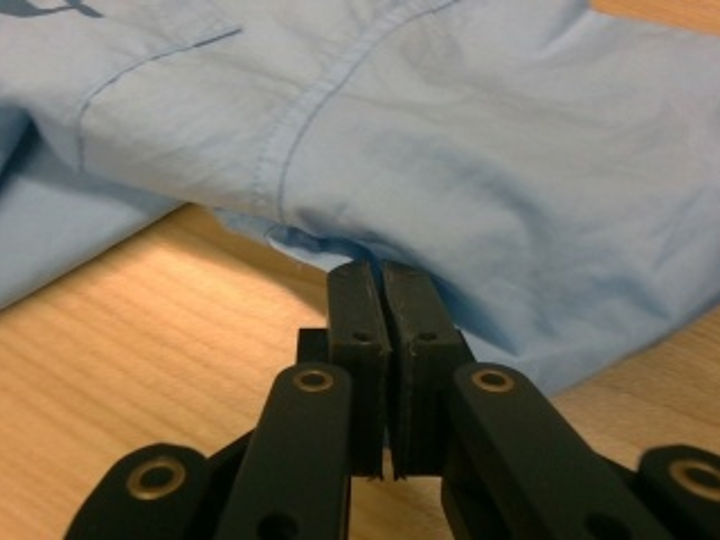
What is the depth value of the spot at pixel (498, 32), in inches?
The depth is 6.4 in.
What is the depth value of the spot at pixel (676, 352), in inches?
The depth is 5.0 in.
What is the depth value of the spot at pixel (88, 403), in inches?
The depth is 4.9 in.
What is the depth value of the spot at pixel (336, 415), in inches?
The depth is 2.5 in.
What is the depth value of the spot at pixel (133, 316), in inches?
The depth is 5.2 in.
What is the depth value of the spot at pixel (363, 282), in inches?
The depth is 3.8 in.
